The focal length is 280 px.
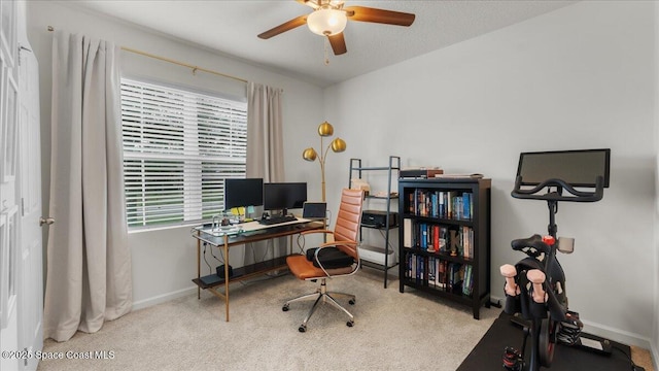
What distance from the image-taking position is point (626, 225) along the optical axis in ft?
6.62

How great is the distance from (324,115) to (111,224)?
2.89 m

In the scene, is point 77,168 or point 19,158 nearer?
point 19,158

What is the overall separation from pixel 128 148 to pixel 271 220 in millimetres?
1469

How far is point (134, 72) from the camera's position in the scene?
255 centimetres

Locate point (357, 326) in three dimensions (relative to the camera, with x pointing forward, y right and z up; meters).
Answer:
(2.27, 0.23, -1.14)

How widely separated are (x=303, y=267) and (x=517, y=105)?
7.70ft

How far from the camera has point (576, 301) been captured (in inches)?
87.4

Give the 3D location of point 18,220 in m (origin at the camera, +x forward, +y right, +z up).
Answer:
(1.30, -1.44, -0.16)

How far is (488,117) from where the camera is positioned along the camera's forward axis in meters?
2.65

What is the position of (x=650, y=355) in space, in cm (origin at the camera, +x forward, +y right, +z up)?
(187, 213, -112)

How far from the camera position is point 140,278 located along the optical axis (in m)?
2.59

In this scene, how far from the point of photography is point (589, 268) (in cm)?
216

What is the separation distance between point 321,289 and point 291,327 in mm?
408

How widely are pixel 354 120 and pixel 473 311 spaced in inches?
102

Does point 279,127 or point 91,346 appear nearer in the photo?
point 91,346

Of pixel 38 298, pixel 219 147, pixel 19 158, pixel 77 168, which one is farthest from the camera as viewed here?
pixel 219 147

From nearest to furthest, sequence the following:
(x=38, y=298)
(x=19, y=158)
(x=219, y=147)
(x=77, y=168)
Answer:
(x=19, y=158)
(x=38, y=298)
(x=77, y=168)
(x=219, y=147)

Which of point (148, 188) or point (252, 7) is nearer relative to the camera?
point (252, 7)

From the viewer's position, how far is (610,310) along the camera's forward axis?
209 centimetres

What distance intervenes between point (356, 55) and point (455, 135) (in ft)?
4.53

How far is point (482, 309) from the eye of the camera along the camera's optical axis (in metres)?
2.51

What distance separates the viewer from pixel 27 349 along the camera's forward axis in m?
1.51
